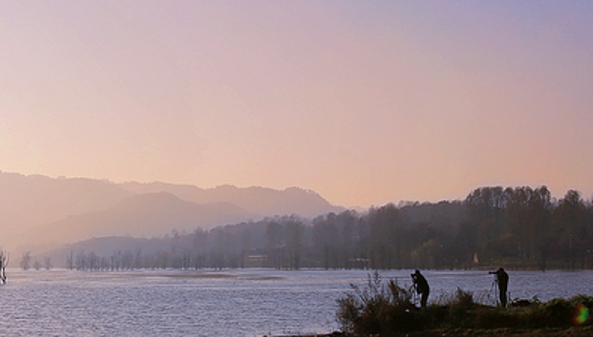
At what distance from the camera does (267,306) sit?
7674 centimetres

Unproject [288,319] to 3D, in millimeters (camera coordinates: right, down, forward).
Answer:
(-688, 10701, 58054)

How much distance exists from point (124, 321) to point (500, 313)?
1239 inches

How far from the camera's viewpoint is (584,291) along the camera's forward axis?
83.4m

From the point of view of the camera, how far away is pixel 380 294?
41413 mm

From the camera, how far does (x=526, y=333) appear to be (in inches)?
1241

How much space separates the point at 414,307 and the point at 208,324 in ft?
64.0

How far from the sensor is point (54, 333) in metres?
48.6

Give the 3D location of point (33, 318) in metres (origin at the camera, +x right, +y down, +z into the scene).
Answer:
(-20.84, 11.96, 63.07)

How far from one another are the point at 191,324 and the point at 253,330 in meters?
7.27

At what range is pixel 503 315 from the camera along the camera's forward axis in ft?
115

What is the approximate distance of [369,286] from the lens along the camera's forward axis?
140 feet

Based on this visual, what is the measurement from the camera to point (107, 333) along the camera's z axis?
47.9 m

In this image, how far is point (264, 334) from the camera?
1783 inches

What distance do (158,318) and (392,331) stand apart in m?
27.7
